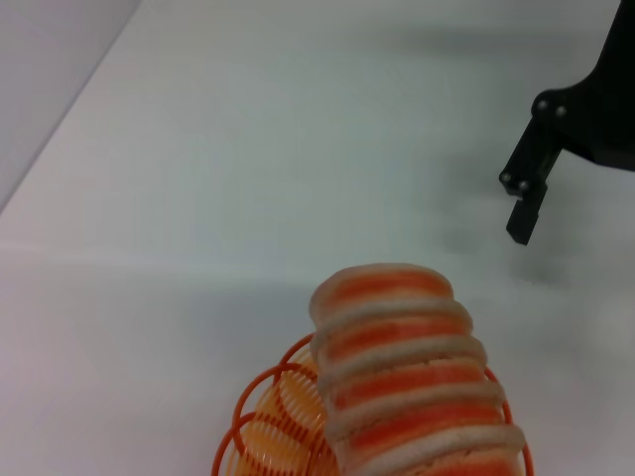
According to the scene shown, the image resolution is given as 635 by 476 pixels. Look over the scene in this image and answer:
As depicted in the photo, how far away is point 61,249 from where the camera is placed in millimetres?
420

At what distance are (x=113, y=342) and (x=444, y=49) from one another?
36.7 centimetres

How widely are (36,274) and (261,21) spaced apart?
33.3cm

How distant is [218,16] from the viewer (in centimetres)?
61.2

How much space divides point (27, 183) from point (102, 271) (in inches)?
4.80

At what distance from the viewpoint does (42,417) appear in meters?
0.34

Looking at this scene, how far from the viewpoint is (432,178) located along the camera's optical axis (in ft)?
1.40

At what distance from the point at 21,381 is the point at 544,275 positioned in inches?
12.32

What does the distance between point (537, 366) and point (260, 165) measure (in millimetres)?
241

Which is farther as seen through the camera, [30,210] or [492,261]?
[30,210]

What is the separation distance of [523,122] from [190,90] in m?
0.28

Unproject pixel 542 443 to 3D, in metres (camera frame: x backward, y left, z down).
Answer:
(-0.297, -0.112, 0.099)

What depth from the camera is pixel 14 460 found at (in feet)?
1.06

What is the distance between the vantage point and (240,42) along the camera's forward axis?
575mm

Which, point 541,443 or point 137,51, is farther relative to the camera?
point 137,51

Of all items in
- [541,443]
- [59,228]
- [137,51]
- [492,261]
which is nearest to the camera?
[541,443]

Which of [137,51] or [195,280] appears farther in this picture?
[137,51]

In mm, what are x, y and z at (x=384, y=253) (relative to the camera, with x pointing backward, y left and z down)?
(-387, -47, 8)

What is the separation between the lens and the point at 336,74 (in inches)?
20.60

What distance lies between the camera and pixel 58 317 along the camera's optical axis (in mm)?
382

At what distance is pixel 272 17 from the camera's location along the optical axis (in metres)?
0.60

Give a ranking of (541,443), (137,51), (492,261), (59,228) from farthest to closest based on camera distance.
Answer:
(137,51) > (59,228) > (492,261) > (541,443)

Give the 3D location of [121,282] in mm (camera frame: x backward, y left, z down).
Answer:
(-396, 123, 27)
